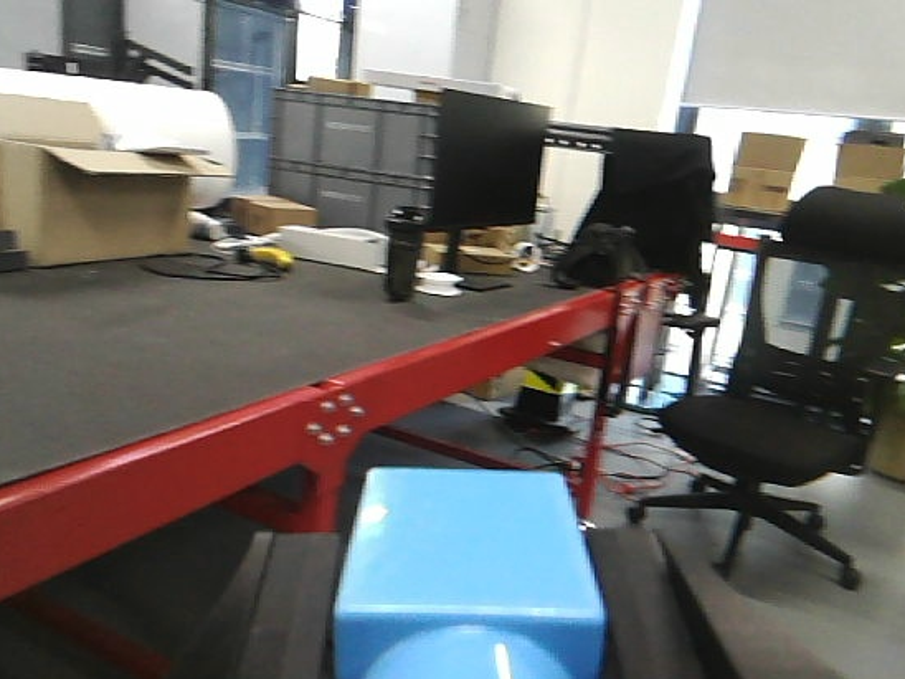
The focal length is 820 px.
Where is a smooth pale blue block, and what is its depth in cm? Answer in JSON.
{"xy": [451, 546], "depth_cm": 10.2}
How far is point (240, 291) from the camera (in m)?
1.687
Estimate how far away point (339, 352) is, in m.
1.311
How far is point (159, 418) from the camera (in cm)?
91.7
